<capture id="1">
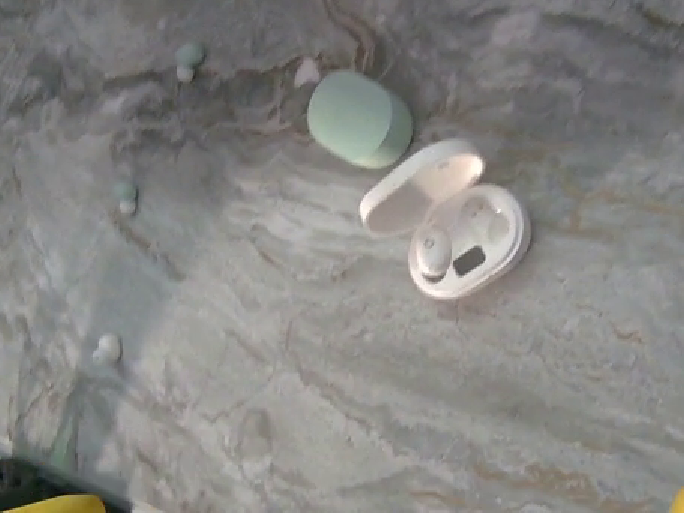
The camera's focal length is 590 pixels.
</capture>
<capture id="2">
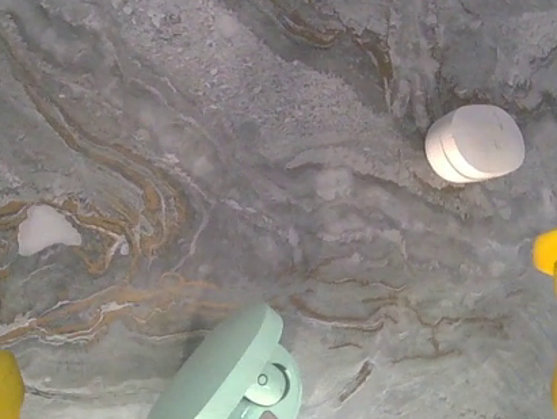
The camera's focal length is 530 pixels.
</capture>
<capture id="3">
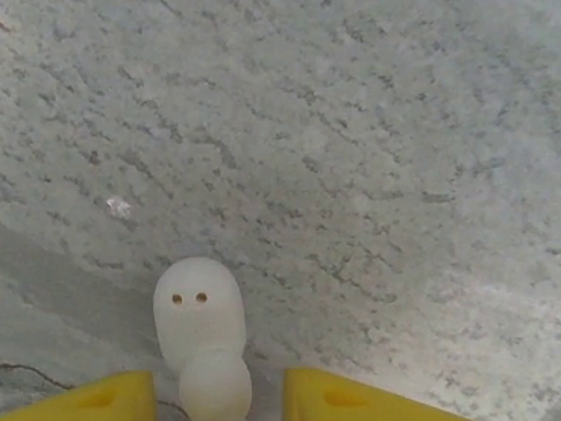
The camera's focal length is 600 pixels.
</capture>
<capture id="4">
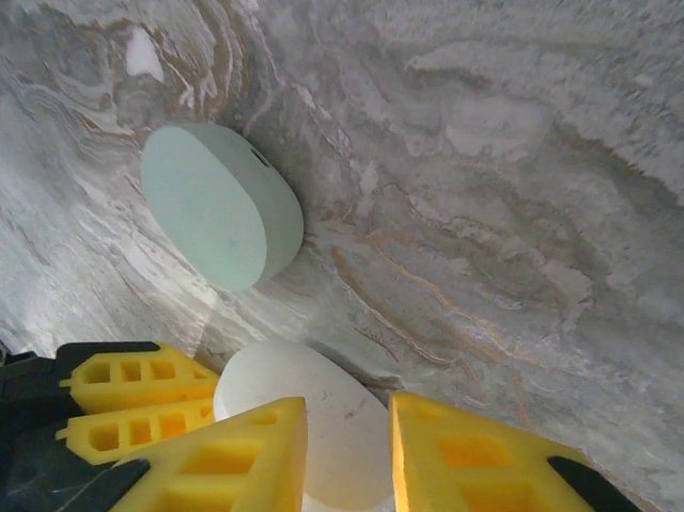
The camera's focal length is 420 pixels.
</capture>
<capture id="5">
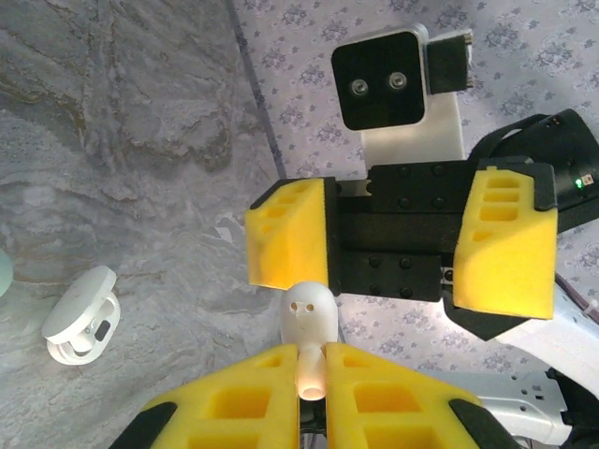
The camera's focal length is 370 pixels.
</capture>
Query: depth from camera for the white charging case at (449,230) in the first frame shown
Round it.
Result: About 0.26 m.
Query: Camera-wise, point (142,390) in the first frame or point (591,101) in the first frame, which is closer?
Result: Point (591,101) in the first frame.
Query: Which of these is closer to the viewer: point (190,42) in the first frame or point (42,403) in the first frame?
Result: Should be point (190,42) in the first frame.
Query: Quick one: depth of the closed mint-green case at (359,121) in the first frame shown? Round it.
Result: Maybe 0.29 m.
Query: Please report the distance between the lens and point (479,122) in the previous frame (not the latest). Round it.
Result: About 0.10 m from the camera.
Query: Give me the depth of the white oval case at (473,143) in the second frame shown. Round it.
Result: Estimated at 0.28 m.
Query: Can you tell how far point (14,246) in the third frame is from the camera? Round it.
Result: That's 0.11 m.
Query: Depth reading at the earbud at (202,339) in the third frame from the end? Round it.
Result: Around 0.10 m.
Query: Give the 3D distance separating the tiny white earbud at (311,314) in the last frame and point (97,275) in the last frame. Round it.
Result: That's roughly 0.22 m.
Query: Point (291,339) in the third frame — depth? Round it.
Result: Depth: 0.11 m.
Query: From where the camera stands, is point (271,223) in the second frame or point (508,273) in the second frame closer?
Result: That's point (271,223) in the second frame.
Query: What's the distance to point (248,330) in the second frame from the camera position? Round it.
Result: About 0.18 m from the camera.
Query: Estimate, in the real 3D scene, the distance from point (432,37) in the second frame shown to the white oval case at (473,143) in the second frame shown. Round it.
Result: Somewhere around 0.08 m.
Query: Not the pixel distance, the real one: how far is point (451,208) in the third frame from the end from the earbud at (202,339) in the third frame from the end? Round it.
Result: Just about 0.05 m.
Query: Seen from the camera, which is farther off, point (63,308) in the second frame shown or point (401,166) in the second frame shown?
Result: Point (401,166) in the second frame shown, it's more distant.
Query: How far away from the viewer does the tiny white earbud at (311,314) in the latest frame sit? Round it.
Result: It's about 0.09 m away.
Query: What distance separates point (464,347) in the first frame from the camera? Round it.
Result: 0.27 m or so.
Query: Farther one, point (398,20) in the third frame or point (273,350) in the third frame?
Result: I'd go with point (273,350) in the third frame.
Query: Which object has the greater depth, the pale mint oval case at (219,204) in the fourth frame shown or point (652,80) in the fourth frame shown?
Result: The pale mint oval case at (219,204) in the fourth frame shown.
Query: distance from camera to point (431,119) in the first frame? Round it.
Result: It's 0.30 m away.
